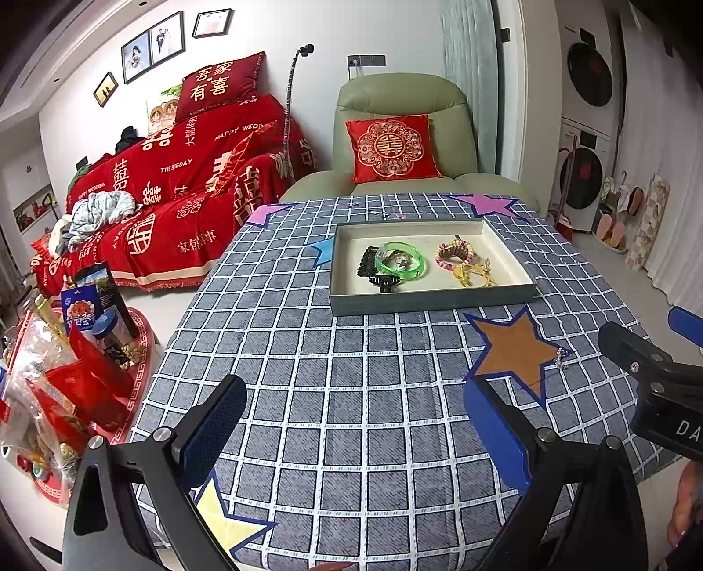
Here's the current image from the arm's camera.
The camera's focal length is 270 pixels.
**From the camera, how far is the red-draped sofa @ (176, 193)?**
About 144.7 cm

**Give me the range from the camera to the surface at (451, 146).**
About 116.3 cm

